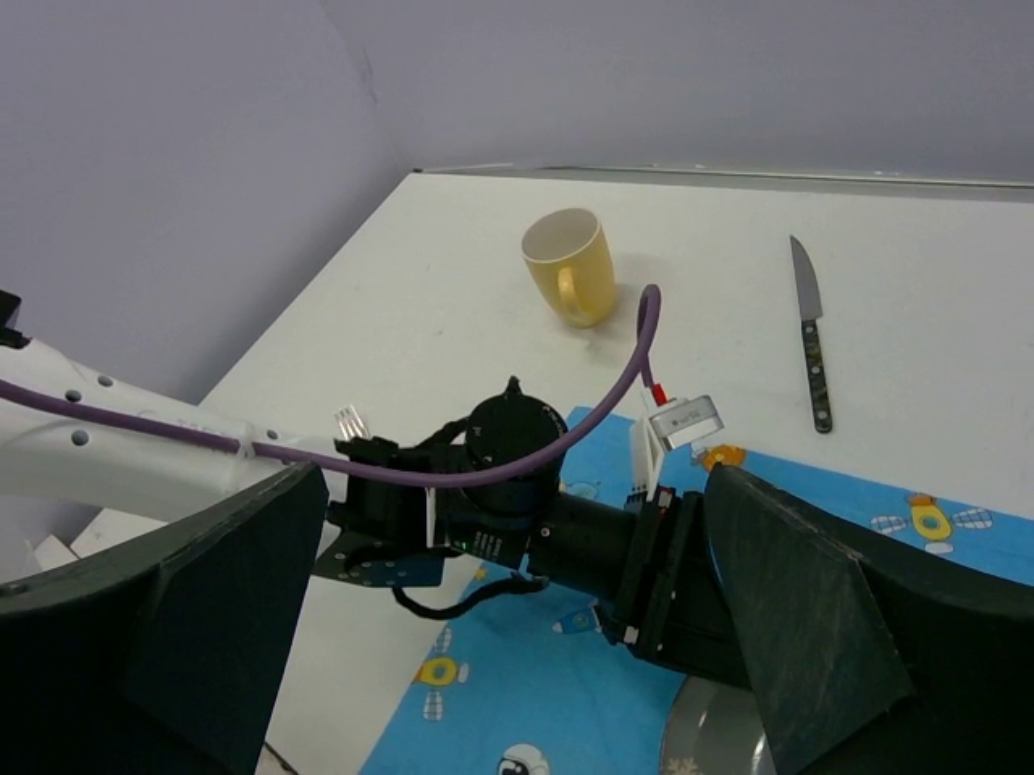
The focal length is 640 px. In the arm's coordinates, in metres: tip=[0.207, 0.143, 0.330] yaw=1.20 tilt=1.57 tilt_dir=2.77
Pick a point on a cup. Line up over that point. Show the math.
Cup: pixel (569, 267)
Where the gripper would land: (704, 749)
Error right in the image: about -0.039 m
Error up in the image: about 0.374 m
Image right, in the arm's axes = (cos(yaw), sin(yaw)) = (cos(1.20), sin(1.20)) = (0.362, 0.932)
Image up, in the arm's axes = (-sin(yaw), cos(yaw)) = (-0.932, 0.362)
Move = error right * image right + error up * image up = -0.039 * (0.362, 0.932) + 0.374 * (-0.932, 0.362) = (-0.363, 0.099) m
Target = tip + move = (0.207, 0.143) + (-0.363, 0.099) = (-0.156, 0.242) m
Length of the move = sqrt((-0.363)^2 + 0.099^2) = 0.376 m
Lined up already (within 0.02 m)? 0.376 >= 0.02, so no
